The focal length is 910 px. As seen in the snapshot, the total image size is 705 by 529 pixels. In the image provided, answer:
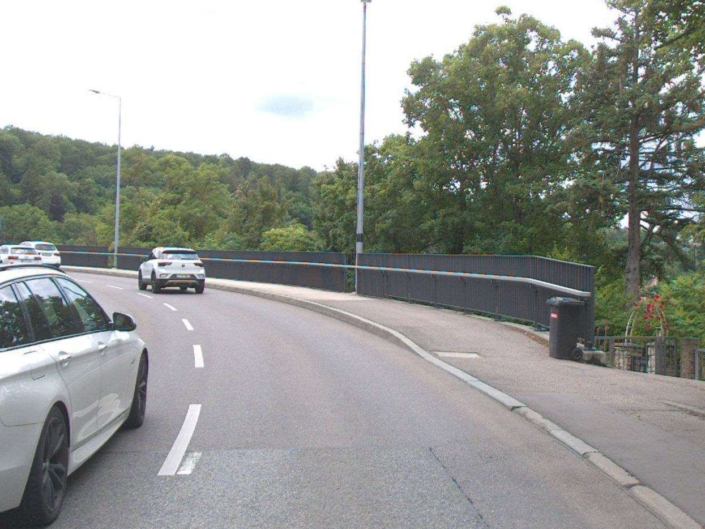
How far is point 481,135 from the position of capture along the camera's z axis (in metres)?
29.1

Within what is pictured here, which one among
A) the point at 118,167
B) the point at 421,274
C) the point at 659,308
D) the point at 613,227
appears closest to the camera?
the point at 659,308

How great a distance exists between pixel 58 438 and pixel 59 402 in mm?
193

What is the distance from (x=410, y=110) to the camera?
29.4 meters

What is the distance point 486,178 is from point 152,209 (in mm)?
41474

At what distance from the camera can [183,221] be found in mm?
65105

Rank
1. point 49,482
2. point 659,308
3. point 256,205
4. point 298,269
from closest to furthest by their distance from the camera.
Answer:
point 49,482
point 659,308
point 298,269
point 256,205

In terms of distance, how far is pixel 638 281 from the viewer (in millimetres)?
25831

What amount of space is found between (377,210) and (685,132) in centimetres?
1401

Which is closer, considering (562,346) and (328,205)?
(562,346)

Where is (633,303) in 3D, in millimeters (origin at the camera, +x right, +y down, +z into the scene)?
(7923, 1050, 25431)

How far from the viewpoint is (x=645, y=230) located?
27.7 metres

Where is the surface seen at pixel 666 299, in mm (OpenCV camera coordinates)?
(7545, 805, 21610)

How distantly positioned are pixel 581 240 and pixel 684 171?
6232 millimetres

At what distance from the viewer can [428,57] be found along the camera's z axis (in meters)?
28.7

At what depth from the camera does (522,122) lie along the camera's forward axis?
30.0 meters

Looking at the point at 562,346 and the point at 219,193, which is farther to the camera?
the point at 219,193

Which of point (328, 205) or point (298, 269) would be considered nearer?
point (298, 269)

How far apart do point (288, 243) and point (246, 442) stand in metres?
37.9

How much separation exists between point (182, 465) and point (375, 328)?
37.4ft

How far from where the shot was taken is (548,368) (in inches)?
499

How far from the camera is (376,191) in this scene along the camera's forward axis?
3860cm

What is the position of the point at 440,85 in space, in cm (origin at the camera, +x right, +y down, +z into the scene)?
(275, -530, 2823)
